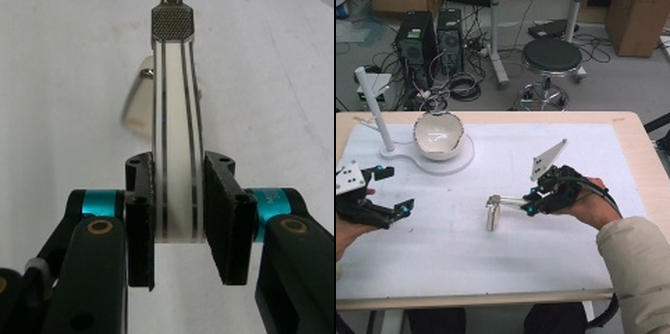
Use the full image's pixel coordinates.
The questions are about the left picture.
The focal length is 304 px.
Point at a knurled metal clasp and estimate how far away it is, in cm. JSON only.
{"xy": [171, 22], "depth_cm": 10.4}
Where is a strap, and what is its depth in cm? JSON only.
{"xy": [174, 138], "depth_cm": 8.8}
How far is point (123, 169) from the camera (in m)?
0.214
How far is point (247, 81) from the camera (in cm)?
23.4
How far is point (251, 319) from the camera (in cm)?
18.3
